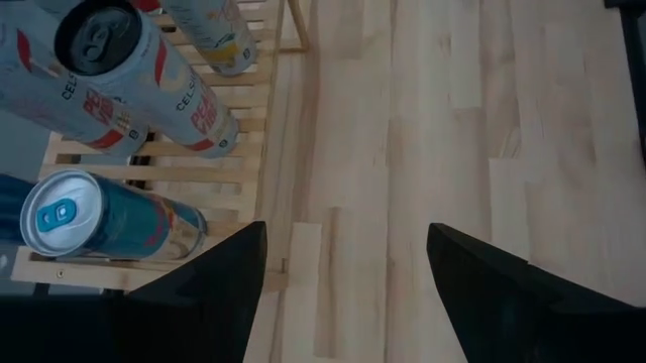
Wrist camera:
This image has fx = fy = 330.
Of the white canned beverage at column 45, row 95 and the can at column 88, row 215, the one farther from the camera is the white canned beverage.
